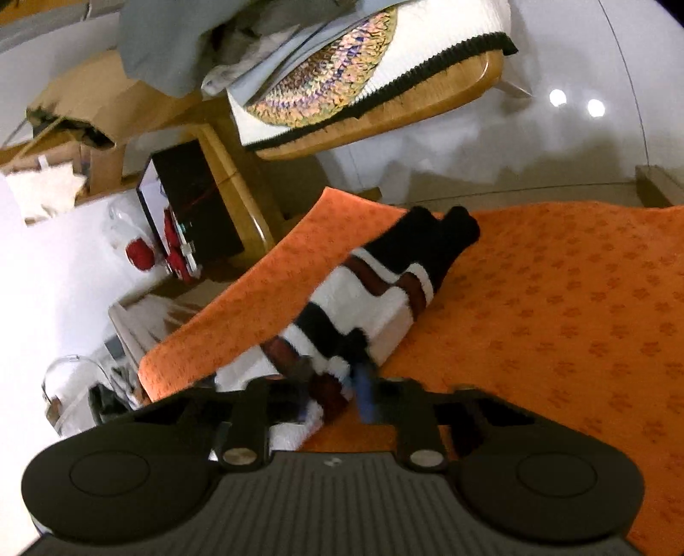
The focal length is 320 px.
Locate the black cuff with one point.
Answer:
(435, 240)

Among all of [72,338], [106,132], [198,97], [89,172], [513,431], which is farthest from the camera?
[72,338]

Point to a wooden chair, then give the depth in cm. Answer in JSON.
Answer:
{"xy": [428, 115], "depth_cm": 30.1}

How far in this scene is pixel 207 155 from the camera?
61.9 centimetres

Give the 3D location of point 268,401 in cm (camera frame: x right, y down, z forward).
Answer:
(-1.9, 3.1, 8.4)

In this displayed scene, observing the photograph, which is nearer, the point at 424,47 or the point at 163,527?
the point at 163,527

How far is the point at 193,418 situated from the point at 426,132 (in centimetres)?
81.3

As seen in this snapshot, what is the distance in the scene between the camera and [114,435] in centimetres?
5.3

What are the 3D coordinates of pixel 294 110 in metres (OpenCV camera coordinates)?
(-0.057, -0.245, 0.388)

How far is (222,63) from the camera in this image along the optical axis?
11.05 inches

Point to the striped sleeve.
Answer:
(368, 295)

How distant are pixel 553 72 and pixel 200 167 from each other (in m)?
0.793

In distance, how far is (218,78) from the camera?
0.318m

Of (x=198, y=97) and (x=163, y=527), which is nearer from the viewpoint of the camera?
(x=163, y=527)

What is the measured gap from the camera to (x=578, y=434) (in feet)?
0.175

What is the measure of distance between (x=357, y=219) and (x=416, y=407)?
0.373m

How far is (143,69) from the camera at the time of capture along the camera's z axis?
0.267 m

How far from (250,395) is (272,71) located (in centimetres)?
39.3

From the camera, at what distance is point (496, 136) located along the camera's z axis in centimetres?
60.6

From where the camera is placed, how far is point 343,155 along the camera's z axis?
90.2 cm
